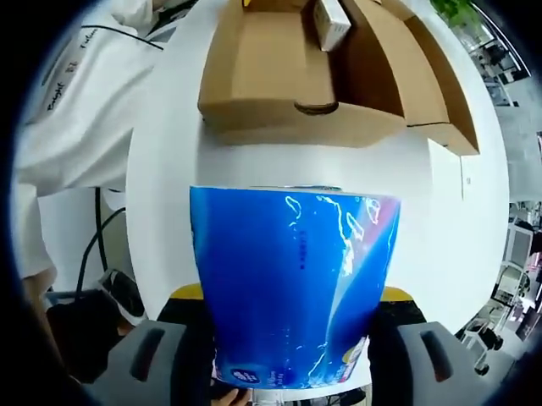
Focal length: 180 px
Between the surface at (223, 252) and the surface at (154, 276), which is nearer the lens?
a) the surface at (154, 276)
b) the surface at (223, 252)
b)
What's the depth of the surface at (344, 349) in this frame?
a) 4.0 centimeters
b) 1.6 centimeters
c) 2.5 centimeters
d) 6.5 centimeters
d)
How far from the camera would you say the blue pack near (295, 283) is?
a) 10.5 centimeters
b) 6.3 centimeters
b)
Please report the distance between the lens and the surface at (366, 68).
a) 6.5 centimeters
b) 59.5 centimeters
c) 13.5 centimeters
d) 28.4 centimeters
c)
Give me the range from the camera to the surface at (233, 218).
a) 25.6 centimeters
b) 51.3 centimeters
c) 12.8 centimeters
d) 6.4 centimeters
d)
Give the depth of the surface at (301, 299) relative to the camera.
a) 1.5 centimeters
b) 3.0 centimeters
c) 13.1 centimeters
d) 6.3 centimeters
d)
